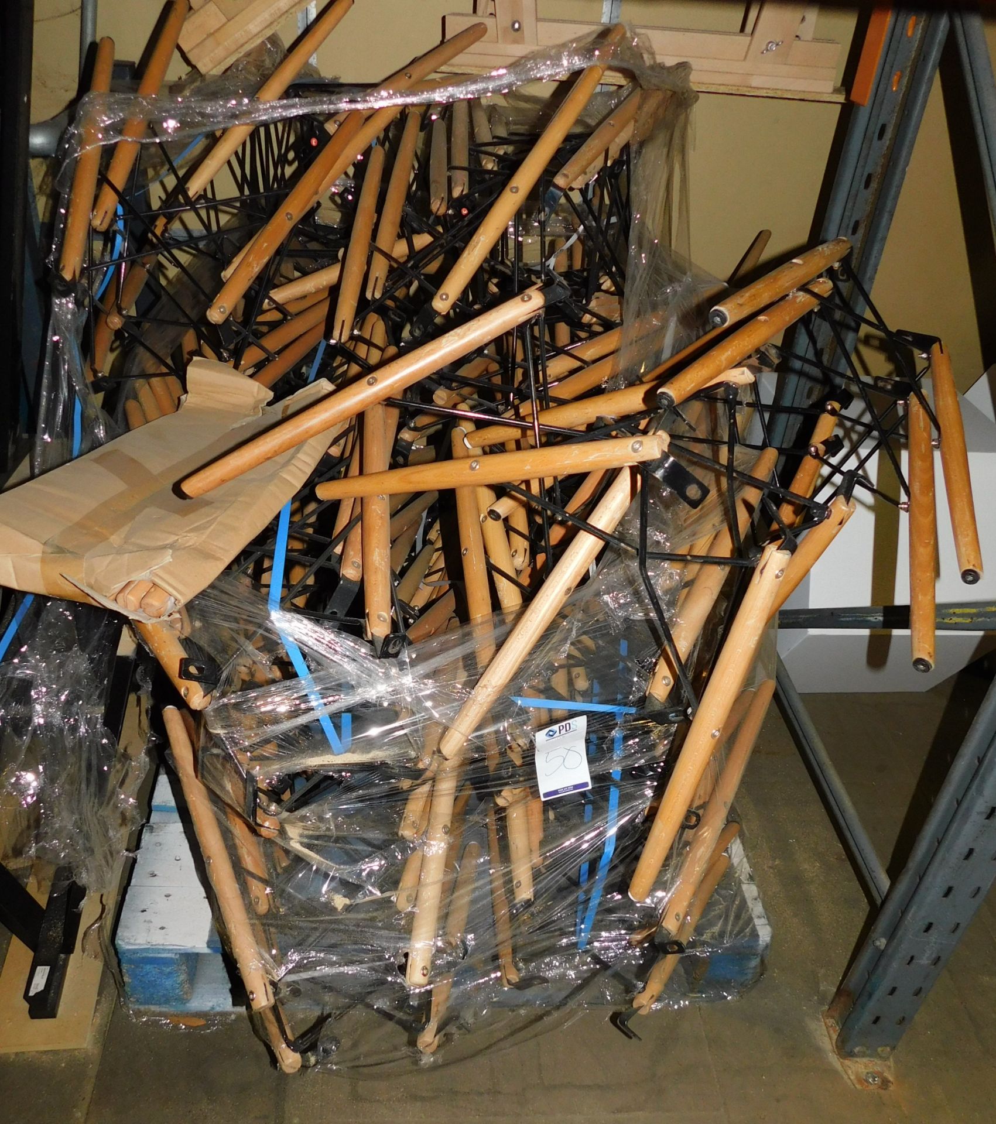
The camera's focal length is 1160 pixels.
1. In the real world, how long is the wooden chair leg at (711,718) in centimetres? Round it. Don't use digits.
thirty-nine centimetres
2. How much length does the light wood finish leg at (366,393) have in centimetres? Round it. Don't use digits.
forty centimetres
3. Please, the length of the auction lot tag in centimetres? Round it. Don't use digits.
eight centimetres
4. Width of the wooden chair leg at (711,718) please. Answer in centimetres. Round it. Don't use digits.
three centimetres
5. I'm wondering how far the wooden chair leg at (711,718) is from the light wood finish leg at (366,393). Answer in centimetres. Round it. Don't use digits.
forty-eight centimetres
